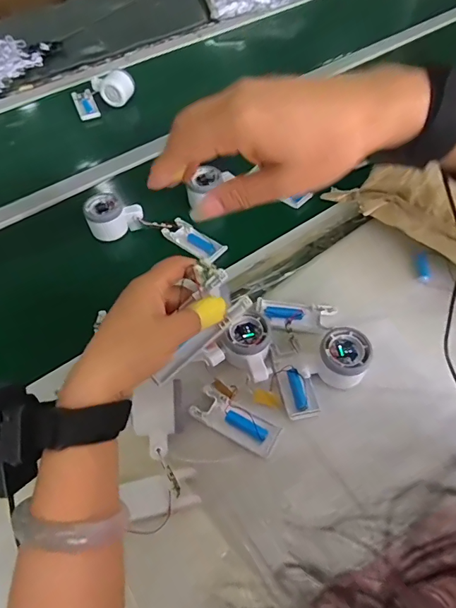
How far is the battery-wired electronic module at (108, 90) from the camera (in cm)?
89.6
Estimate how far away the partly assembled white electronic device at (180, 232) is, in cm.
65.2
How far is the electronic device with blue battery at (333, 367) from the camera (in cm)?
49.0
